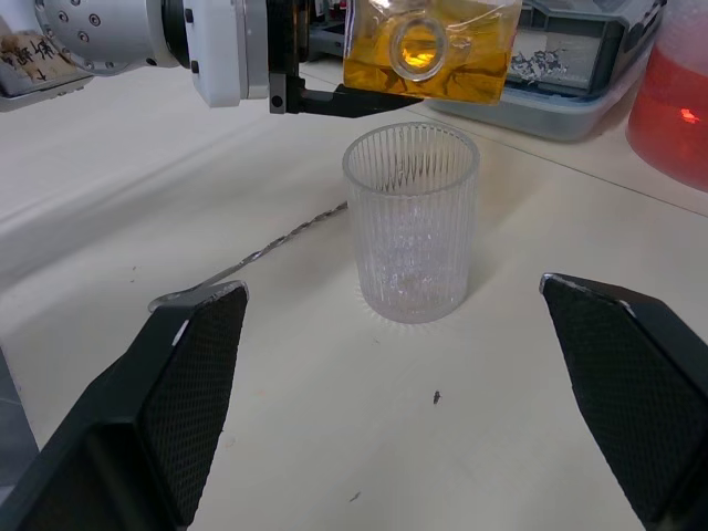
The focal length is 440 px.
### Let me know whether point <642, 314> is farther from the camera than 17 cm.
No

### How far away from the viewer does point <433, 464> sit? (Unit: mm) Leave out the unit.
197

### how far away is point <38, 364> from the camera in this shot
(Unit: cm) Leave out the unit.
26

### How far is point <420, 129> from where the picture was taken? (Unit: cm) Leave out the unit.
23

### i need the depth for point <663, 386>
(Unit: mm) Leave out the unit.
65

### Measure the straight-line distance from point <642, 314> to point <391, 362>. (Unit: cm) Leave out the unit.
18

